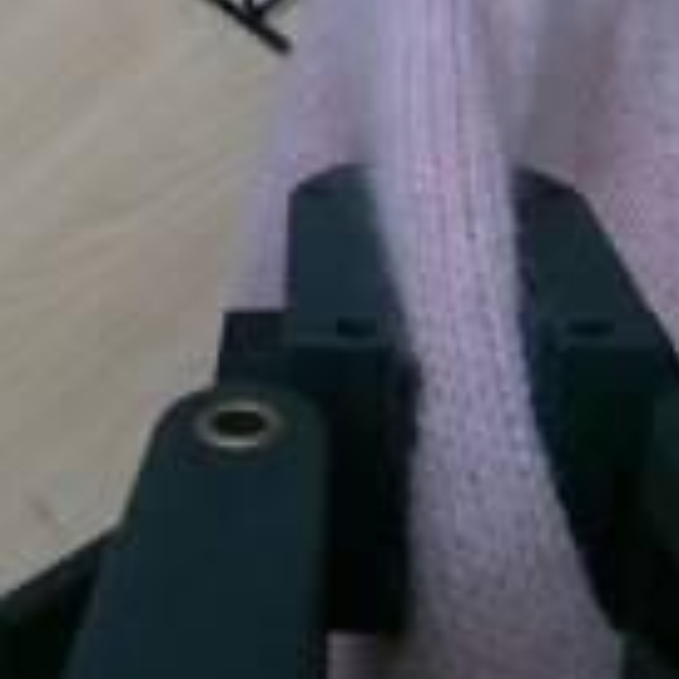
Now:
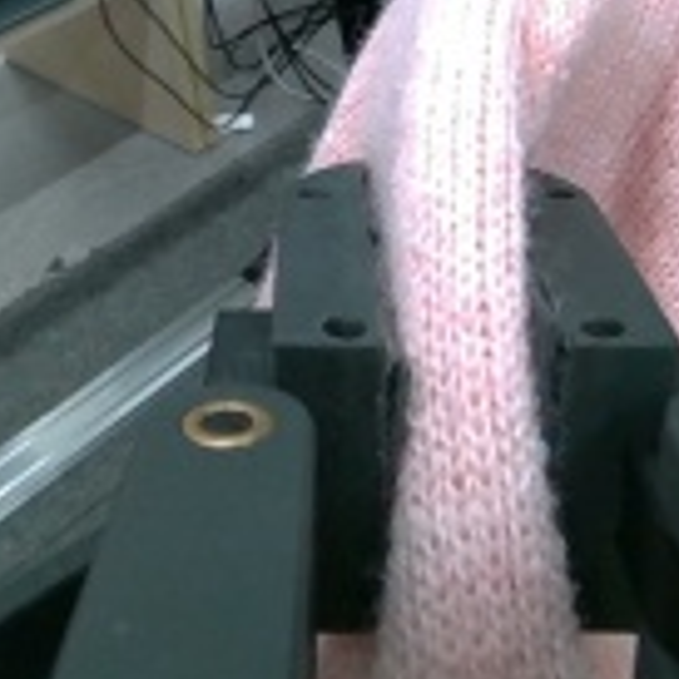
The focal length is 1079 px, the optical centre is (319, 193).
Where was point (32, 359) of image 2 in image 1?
out of view
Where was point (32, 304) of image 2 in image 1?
out of view
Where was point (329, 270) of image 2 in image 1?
on the gripper
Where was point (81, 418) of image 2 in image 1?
out of view
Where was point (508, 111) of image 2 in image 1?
moved
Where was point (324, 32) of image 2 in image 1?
out of view
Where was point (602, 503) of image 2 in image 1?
on the gripper
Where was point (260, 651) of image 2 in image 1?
on the gripper
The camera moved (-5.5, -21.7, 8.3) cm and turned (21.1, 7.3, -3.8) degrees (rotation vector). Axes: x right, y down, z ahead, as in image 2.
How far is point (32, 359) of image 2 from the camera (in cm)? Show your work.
Same point in image 1: out of view, so can't triangulate
Depth by eye ≈ 140.5 cm
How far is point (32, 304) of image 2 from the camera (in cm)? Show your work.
Same point in image 1: out of view, so can't triangulate
Depth by eye ≈ 148.5 cm
